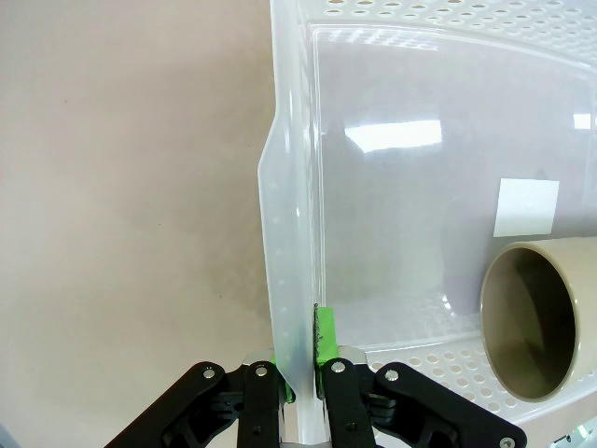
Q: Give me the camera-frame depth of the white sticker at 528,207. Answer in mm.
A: approximately 163 millimetres
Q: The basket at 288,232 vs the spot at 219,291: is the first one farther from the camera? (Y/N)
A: N
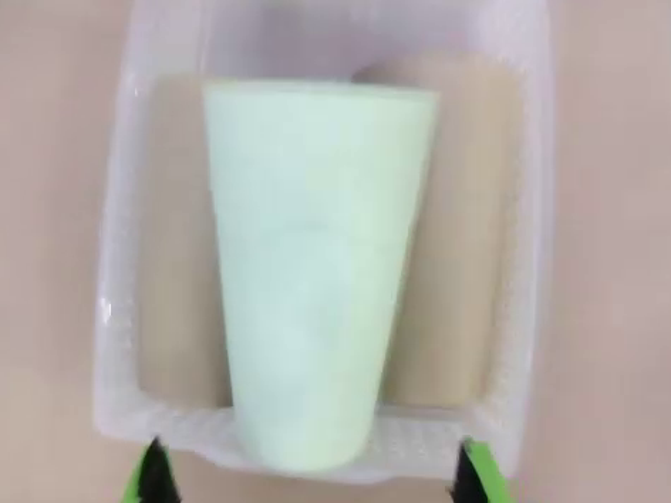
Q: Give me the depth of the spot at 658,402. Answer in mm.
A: approximately 284 millimetres
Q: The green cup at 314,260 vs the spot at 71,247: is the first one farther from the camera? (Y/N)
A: N
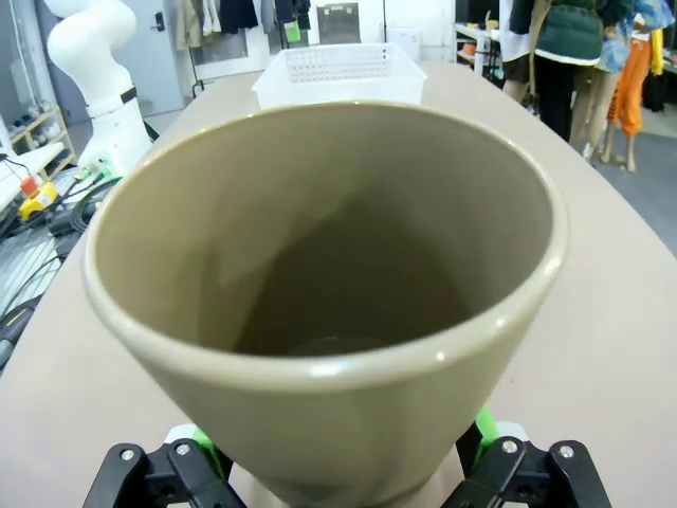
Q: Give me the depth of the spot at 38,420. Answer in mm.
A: approximately 188 millimetres
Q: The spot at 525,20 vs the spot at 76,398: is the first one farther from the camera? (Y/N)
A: Y
